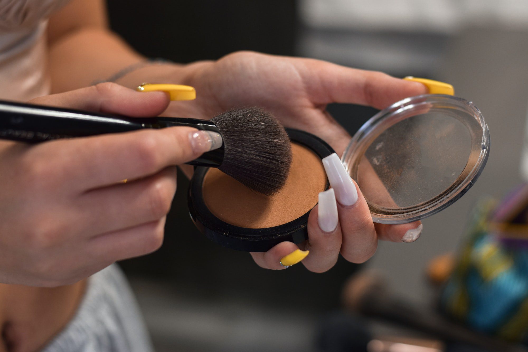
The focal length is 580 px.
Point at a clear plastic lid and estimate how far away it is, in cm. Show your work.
Pixel: (417, 156)
Edge pixels: (361, 191), (483, 118)
Size in pixels = sqrt((483 - 361)**2 + (191 - 118)**2) = 142 px
Actual size ~ 7.1 cm
Depth = focal length * actual size / size in pixels = 580 * 7.1 / 142 = 29.0 cm
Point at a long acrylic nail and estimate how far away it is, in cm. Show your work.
Pixel: (340, 180)
Edge pixels: (328, 155), (351, 204)
Size in pixels = sqrt((351 - 328)**2 + (204 - 155)**2) = 54 px
Actual size ~ 2.4 cm
Depth = focal length * actual size / size in pixels = 580 * 2.4 / 54 = 25.8 cm
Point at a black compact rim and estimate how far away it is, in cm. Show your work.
Pixel: (251, 234)
Edge pixels: (206, 236), (332, 151)
Size in pixels = sqrt((332 - 206)**2 + (236 - 151)**2) = 152 px
Actual size ~ 6.9 cm
Depth = focal length * actual size / size in pixels = 580 * 6.9 / 152 = 26.3 cm
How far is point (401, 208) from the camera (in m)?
0.275
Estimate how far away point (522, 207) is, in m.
0.404
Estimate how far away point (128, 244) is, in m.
0.222
